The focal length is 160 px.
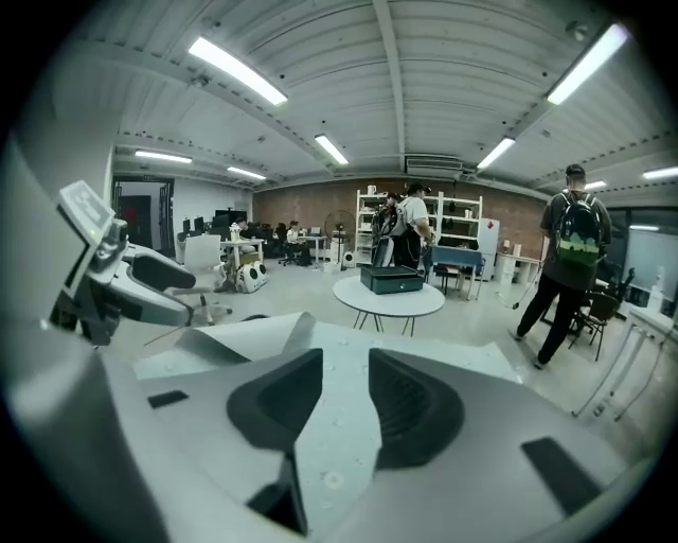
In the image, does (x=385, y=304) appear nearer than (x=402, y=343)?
No

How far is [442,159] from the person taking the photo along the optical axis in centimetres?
280.8

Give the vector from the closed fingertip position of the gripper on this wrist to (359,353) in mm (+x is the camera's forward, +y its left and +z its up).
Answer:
(217, -38, -130)

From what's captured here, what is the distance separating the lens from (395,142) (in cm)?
272.1

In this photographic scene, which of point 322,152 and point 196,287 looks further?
point 322,152

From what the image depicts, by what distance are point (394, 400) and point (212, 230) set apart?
130.77 inches

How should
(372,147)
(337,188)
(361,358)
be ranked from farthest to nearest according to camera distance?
(337,188) > (372,147) > (361,358)

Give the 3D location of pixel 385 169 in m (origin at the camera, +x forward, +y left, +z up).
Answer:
(3.938, -1.093, 2.769)

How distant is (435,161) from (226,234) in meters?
4.488

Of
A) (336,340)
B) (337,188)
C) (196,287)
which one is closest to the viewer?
(336,340)

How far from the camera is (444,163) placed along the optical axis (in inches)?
114.41

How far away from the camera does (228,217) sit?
7.677 feet

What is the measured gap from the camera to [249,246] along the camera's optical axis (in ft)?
9.805

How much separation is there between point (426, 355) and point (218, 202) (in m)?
6.485

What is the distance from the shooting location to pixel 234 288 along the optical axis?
2348 millimetres

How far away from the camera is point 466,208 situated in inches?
127.73

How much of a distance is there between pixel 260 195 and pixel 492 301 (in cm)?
746.0

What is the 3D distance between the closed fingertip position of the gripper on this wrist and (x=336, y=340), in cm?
28.5

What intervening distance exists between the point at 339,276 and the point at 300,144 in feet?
9.627

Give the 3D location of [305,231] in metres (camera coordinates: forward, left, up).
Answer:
(4.898, 1.256, 1.189)

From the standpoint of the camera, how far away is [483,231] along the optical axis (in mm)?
2977

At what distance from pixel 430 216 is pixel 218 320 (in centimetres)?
428.2

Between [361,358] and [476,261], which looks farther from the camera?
[476,261]

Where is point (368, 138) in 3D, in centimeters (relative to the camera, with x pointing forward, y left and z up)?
(268.5, -45.6, 264.2)

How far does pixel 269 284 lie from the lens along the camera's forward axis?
2694mm

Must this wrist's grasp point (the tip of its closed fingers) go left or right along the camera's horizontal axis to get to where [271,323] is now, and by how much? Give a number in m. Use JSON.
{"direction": "left", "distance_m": 0.155}

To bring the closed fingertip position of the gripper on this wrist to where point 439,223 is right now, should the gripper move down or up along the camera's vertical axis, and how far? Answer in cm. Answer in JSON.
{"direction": "up", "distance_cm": 110.9}
